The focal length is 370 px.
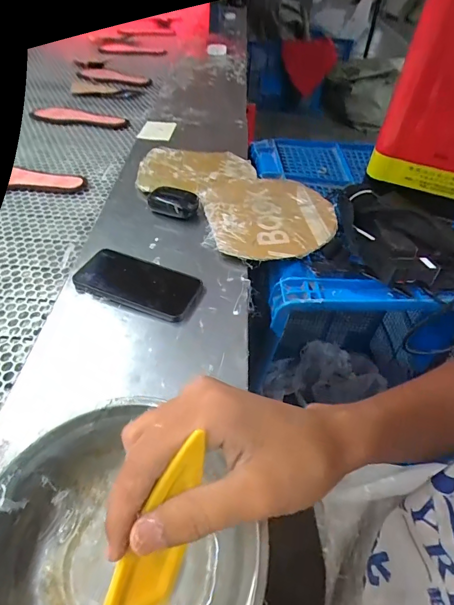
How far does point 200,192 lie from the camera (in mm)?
652

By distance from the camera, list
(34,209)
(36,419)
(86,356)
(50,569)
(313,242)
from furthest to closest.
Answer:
(34,209), (313,242), (86,356), (36,419), (50,569)

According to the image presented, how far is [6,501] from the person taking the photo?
10.72 inches

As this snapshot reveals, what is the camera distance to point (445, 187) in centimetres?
62.7

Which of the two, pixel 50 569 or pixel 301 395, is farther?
pixel 301 395

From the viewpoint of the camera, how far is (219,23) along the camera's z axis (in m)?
1.299

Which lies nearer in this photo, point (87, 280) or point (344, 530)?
point (344, 530)

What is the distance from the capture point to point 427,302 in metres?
0.504

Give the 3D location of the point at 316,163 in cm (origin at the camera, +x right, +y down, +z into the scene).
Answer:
(18.7, -28.9, 77.3)

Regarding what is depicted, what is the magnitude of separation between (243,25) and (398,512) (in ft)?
5.781

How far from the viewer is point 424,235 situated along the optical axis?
22.62 inches

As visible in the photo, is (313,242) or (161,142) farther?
(161,142)

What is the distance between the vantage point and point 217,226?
0.579 m

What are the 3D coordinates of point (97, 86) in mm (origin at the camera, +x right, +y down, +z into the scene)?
(-377, -628, 1079)

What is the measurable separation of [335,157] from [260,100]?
7.018 ft

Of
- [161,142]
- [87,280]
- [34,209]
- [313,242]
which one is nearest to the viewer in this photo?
[87,280]

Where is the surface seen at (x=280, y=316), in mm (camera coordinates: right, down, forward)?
(74, 19, 510)

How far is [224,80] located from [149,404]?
1086mm

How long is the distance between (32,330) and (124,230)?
0.203 meters

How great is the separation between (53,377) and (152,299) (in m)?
0.144

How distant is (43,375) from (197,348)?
0.176 m

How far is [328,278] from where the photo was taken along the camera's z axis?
51.7 centimetres

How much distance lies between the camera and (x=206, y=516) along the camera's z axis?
16.8 centimetres
